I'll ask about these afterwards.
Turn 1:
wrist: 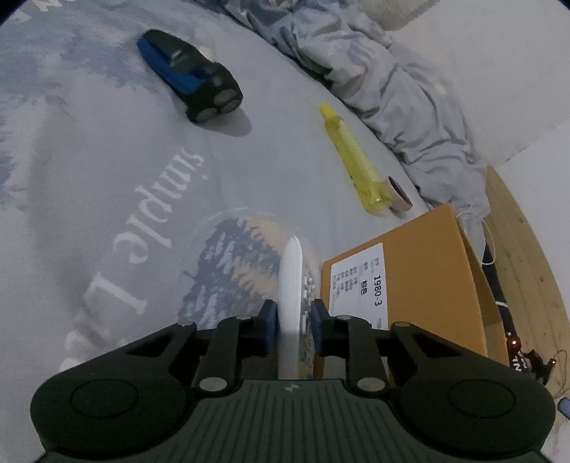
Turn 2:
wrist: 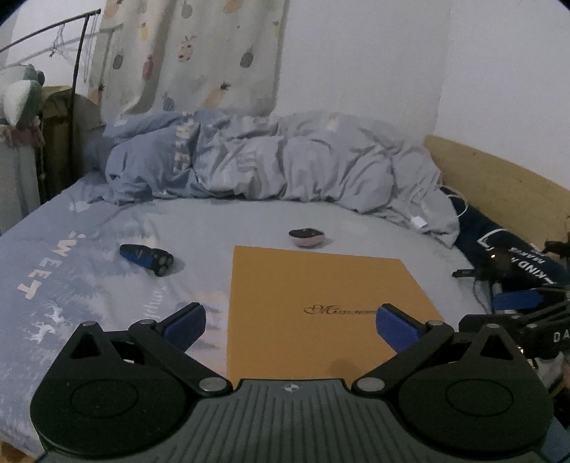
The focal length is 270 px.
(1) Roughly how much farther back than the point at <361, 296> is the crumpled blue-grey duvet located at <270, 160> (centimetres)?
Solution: 59.8
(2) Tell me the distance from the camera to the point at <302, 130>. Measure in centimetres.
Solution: 120.8
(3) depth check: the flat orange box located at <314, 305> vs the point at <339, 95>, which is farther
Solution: point at <339, 95>
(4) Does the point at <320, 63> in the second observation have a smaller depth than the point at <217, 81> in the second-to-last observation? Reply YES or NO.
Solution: NO
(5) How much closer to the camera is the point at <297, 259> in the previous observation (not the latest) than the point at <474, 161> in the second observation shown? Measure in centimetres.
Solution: 97.6
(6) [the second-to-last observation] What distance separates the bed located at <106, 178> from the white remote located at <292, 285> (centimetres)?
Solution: 12.5
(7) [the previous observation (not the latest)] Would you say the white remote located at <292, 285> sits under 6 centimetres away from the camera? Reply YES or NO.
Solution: NO
